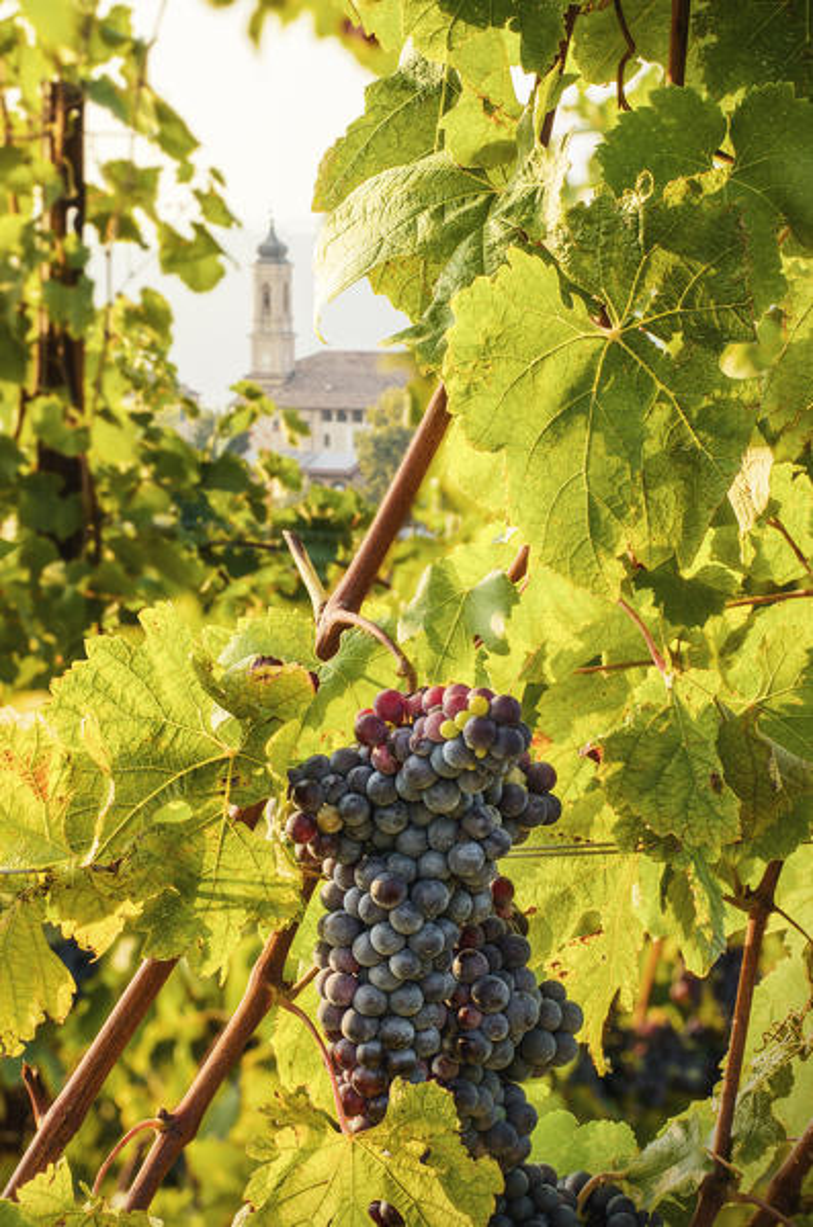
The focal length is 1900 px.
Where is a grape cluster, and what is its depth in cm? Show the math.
Pixel: (439, 928)
Endpoints: (394, 691), (492, 1223)
Apparent span = √((492 - 394)² + (1223 - 691)²) = 541 px
True span ≈ 21.8 cm
Distance from the camera = focal length × true span / apparent span = 1900 × 21.8 / 541 = 76.6 cm
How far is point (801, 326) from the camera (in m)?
0.771
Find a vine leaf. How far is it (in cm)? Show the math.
Pixel: (609, 386)
Endpoints: (588, 586), (625, 214)
Apparent span = √((625 - 588)² + (586 - 214)²) = 374 px
True span ≈ 15.1 cm
Distance from the camera = focal length × true span / apparent span = 1900 × 15.1 / 374 = 76.7 cm
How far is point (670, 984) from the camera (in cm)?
88.0
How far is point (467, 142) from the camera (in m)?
0.768
